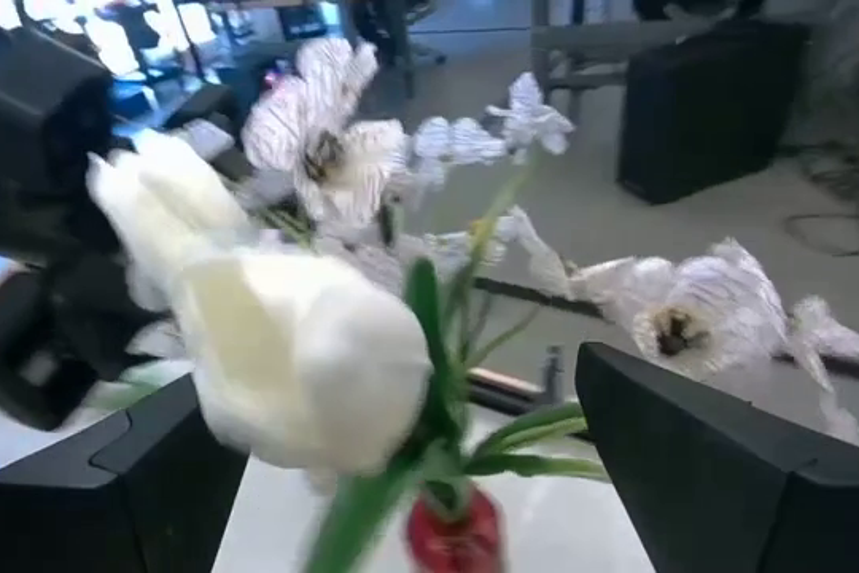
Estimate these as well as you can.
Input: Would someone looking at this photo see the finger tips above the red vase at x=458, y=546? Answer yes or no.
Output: yes
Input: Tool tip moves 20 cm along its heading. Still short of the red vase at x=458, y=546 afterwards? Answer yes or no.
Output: no
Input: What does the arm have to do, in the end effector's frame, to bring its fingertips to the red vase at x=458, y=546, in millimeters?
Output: right 26 mm, then down 158 mm, then forward 98 mm
